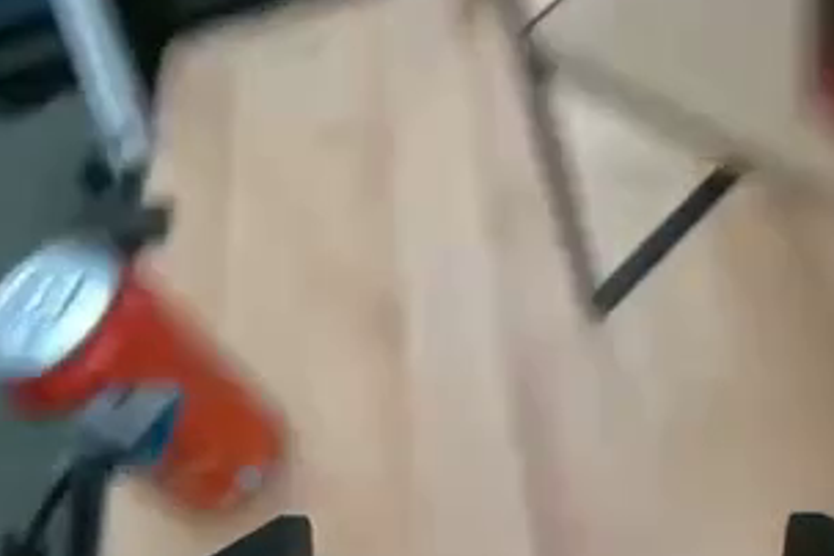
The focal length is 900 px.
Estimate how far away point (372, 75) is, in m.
0.512
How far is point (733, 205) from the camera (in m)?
0.400
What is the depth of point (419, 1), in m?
0.536
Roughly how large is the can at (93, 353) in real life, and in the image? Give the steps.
Actual size ≈ 12.4 cm
Opposite edges: (11, 271), (239, 499)
Size in the image = √((239 - 11)² + (499 - 271)²) = 322 px
